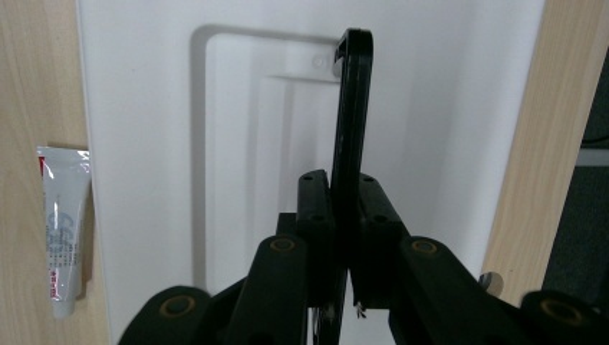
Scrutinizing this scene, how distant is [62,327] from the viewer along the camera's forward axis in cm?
26.5

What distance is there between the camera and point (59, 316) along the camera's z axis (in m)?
0.259

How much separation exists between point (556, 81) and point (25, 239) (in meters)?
0.498

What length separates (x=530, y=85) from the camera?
30.8cm

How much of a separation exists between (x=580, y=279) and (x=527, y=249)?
138.4 centimetres

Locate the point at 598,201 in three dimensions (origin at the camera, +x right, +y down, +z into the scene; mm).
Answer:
(1167, 118, 1231)

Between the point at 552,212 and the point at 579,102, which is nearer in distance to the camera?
the point at 579,102

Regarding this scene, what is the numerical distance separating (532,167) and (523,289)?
16.0 cm

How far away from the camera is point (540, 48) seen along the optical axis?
30.0cm

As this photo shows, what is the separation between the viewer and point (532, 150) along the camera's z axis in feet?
1.081

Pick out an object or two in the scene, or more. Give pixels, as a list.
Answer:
- lid [142,144]
- thin black carry handle [352,130]

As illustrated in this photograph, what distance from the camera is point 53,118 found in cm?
22.3

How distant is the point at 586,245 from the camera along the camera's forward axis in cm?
128.5

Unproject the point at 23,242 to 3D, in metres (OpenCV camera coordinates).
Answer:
(-0.217, 0.054, 0.240)

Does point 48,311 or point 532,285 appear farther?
point 532,285

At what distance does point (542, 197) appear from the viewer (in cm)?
35.0

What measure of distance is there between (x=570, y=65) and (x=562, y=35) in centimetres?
3.3
